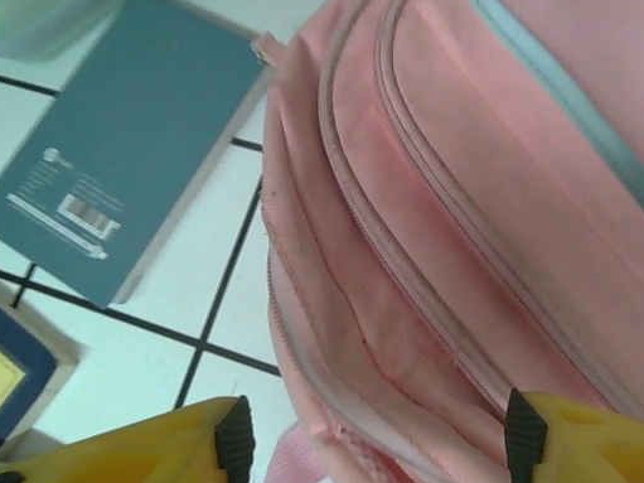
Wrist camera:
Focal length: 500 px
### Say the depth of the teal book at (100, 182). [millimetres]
241mm.

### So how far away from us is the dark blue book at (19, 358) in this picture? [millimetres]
229mm.

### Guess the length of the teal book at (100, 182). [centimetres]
14.9cm.

